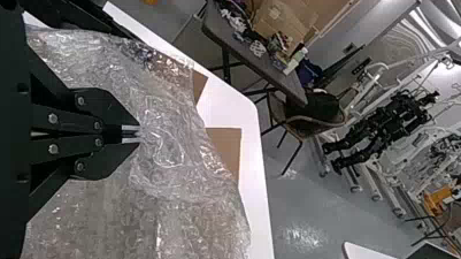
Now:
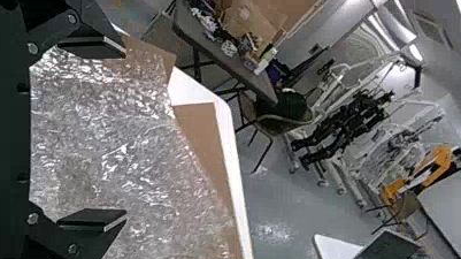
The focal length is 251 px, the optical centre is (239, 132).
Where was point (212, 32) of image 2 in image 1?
[241, 33]
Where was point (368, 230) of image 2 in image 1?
[408, 241]
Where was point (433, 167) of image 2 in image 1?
out of view
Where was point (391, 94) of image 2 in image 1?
[435, 95]
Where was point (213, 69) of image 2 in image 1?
[242, 70]
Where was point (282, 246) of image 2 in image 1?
[310, 252]
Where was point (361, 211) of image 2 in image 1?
[399, 220]
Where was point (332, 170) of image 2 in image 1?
[367, 176]
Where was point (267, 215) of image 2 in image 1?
[295, 220]
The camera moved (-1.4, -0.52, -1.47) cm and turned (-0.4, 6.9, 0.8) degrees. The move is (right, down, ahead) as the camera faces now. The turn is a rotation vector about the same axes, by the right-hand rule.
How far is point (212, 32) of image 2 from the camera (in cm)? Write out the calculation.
In image 1: (241, 33)
Lens distortion: small
Without the rotation = (241, 33) rotated by (0.4, -6.9, -0.8) degrees = (209, 30)
Parallax in x = 209 - 212 = -3 px, too small to triangulate
Estimated depth ≈ 148.7 cm
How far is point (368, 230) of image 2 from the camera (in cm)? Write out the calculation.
In image 1: (408, 241)
Lens distortion: small
Without the rotation = (408, 241) rotated by (0.4, -6.9, -0.8) degrees = (368, 230)
Parallax in x = 368 - 368 = 0 px, too small to triangulate
Estimated depth ≈ 359.7 cm
